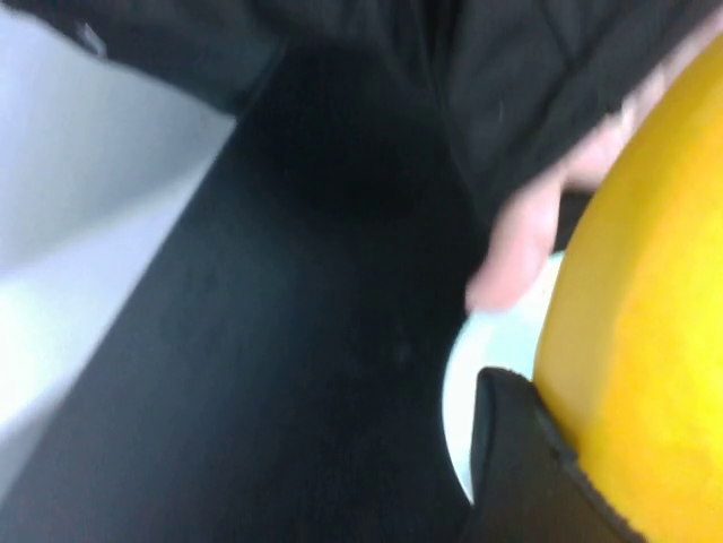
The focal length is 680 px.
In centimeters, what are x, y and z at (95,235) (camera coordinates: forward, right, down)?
(52.9, -20.2, -3.4)

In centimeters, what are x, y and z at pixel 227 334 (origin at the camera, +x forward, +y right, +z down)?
(48.9, -9.3, 3.8)

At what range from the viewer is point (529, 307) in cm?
41.2

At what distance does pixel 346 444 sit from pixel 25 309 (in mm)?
288

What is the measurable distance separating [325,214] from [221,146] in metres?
0.10

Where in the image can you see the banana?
(644, 338)

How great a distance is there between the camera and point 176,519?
0.50 m

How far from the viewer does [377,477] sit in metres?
0.45

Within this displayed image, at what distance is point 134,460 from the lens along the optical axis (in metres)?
0.51

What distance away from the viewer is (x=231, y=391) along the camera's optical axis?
486mm

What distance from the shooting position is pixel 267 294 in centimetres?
47.9

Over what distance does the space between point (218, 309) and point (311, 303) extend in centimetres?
7.2

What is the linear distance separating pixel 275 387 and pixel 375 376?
0.244ft

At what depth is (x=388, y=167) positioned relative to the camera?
453 millimetres

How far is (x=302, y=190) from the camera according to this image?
0.47 m
